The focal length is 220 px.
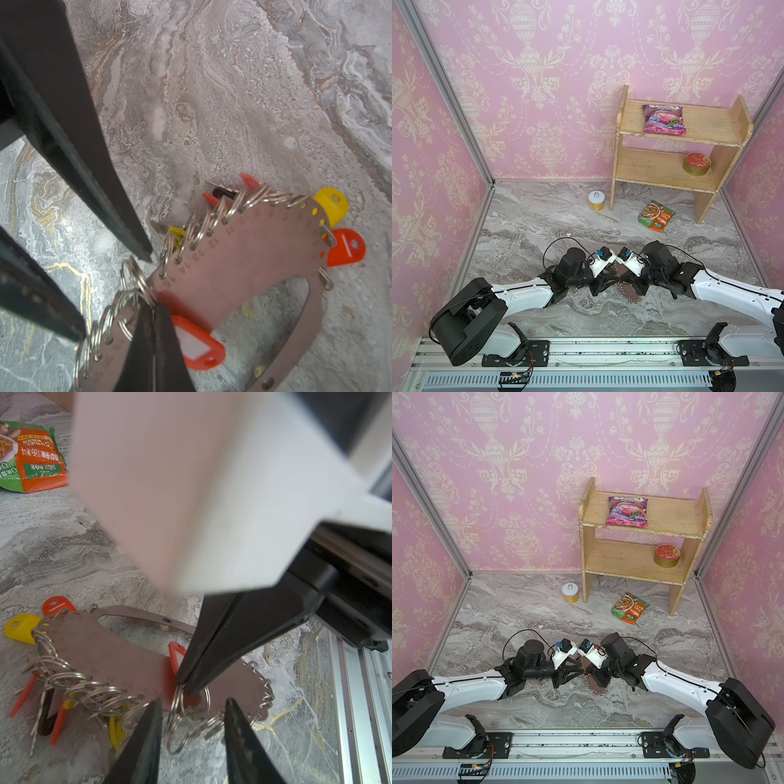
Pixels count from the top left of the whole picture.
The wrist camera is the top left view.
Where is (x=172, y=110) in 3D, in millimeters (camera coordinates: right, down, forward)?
(-24, -76, 208)

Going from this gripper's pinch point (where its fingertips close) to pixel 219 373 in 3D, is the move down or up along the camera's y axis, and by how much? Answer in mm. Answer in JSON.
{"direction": "down", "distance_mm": 64}

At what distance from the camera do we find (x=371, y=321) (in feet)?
0.559

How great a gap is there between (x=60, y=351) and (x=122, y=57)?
0.262 meters

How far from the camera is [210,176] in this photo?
19.2 cm

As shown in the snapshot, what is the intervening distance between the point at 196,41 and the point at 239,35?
0.043 m

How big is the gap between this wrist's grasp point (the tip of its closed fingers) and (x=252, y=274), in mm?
56

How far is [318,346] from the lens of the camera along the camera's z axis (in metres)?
0.165

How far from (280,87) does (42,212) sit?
0.240 m

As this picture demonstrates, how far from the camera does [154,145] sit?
198 mm

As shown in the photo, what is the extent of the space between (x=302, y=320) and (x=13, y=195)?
250 millimetres

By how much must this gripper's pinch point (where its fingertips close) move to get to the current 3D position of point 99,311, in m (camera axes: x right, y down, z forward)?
(-0.055, 0.035, 0.069)

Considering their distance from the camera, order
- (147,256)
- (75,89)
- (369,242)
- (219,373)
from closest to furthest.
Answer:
(75,89)
(147,256)
(219,373)
(369,242)

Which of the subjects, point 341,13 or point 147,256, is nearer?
point 147,256

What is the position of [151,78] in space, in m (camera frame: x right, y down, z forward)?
(-0.046, -0.111, 0.216)

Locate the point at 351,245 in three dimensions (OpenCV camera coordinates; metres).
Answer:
(0.102, 0.031, 0.173)

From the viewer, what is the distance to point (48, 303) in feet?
0.185

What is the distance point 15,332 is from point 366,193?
0.290 metres

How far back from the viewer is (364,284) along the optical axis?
0.176 meters

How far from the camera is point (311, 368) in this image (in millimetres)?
162

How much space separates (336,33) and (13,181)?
33.3cm

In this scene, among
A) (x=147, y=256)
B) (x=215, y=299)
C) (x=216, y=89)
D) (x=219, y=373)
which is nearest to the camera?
(x=147, y=256)

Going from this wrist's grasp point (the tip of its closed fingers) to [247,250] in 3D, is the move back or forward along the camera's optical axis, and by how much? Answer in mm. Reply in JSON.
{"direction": "forward", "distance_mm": 25}

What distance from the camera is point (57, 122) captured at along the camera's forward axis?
5.3 cm

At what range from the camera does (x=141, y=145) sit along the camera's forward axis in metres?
0.198

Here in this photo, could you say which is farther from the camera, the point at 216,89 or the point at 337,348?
the point at 216,89

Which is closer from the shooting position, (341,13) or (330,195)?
(330,195)
